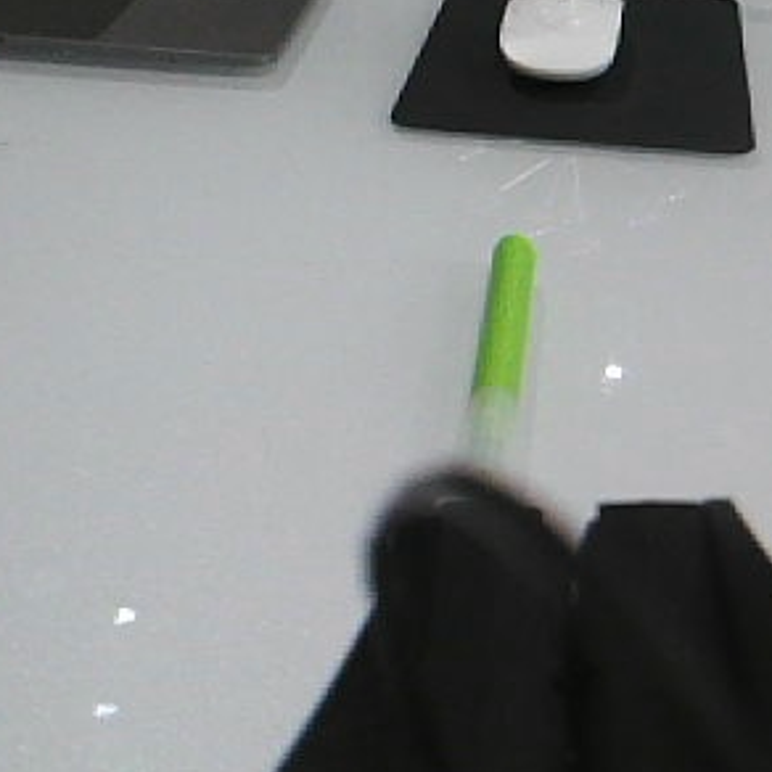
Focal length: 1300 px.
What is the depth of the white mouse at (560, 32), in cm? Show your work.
Real size ≈ 6.1 cm
Endpoints: (502, 18), (618, 47)
Size in the image = √((618 - 502)² + (47 - 18)²) = 120 px
Depth = focal length · real size / size in the image = 1300 · 6.1 / 120 = 66.1 cm
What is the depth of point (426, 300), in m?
0.461
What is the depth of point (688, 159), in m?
0.567
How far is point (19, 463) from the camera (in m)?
0.374
